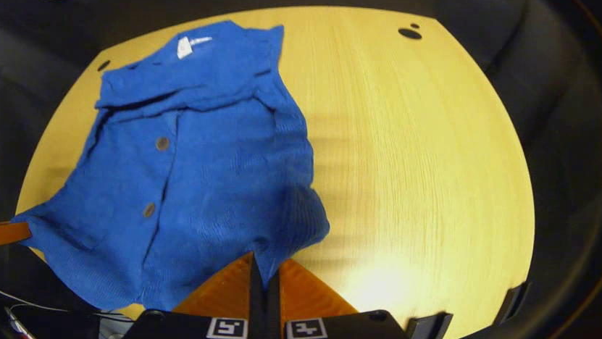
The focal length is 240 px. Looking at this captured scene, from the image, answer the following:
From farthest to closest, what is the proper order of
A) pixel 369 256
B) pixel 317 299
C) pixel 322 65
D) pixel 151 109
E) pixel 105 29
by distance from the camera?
pixel 105 29, pixel 322 65, pixel 151 109, pixel 369 256, pixel 317 299

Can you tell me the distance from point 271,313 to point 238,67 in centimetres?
37.3

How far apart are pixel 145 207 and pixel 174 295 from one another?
126 millimetres

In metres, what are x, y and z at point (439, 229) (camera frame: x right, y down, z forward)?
(0.163, 0.077, 0.227)

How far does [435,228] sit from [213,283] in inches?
9.31

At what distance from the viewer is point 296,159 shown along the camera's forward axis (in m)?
0.255

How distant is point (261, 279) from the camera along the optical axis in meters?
0.112

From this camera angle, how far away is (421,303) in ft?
0.628

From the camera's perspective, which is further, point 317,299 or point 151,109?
point 151,109

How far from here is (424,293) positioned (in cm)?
19.6

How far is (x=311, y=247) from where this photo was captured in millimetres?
229

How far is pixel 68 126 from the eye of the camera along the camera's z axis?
1.135 feet

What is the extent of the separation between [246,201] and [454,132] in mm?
301

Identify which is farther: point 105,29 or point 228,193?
point 105,29

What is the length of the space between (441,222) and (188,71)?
472 millimetres

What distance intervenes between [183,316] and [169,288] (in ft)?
0.603

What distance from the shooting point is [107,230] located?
0.221 m

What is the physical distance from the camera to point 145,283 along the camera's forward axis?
192mm

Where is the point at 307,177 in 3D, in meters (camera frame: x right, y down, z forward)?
(0.007, 0.010, 0.246)

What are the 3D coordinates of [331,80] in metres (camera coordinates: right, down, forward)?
(0.051, -0.152, 0.330)

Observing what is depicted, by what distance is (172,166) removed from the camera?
10.42 inches

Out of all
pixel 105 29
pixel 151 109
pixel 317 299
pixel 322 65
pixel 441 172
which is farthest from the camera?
pixel 105 29

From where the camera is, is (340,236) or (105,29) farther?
(105,29)
